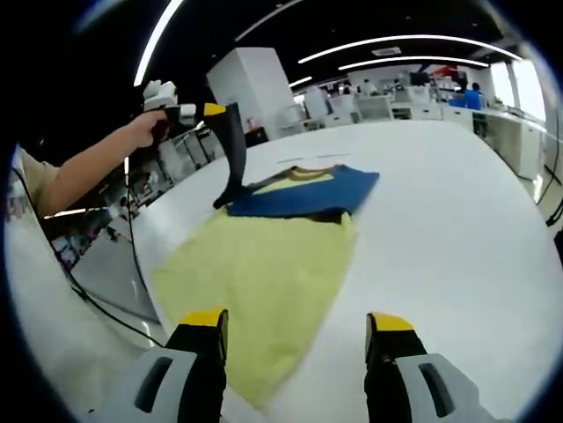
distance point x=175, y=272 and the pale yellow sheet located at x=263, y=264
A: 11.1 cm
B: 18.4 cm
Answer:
B
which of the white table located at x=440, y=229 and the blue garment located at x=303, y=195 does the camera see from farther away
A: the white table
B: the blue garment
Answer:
B
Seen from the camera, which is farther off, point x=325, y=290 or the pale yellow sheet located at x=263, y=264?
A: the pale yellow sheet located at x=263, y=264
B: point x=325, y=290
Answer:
A
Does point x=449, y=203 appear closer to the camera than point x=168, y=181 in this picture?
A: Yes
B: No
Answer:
A
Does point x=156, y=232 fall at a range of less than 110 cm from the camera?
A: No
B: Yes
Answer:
B
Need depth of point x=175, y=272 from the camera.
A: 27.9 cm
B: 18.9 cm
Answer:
A
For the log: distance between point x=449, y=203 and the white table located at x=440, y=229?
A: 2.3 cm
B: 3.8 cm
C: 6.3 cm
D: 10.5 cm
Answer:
C
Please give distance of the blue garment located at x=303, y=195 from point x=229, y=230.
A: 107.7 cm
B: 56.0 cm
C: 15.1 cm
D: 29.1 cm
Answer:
C
